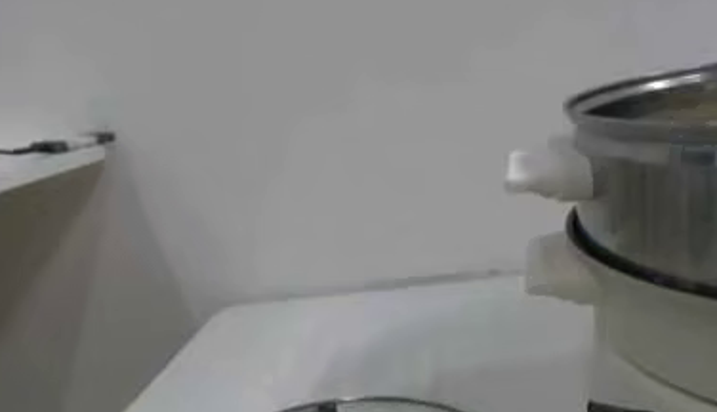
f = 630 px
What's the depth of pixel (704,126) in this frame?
23.9 cm

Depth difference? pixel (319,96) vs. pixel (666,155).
45.8 cm

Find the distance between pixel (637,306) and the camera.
29.2 cm

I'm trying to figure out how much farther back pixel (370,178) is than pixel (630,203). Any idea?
44.2 cm

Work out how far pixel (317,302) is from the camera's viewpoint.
74.9 cm

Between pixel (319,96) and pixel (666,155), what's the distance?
49.8 cm

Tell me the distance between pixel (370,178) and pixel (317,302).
16.0 cm

